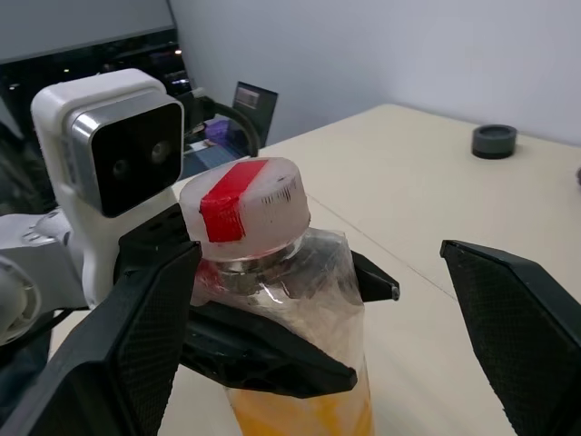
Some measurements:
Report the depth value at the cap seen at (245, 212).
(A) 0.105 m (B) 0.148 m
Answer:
(A)
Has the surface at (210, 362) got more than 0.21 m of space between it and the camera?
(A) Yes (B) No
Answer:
(B)
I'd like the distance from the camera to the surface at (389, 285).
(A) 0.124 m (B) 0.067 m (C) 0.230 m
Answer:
(A)
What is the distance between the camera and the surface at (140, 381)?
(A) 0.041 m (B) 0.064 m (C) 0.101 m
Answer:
(B)
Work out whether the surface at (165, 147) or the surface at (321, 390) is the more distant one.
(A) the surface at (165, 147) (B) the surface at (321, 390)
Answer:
(A)
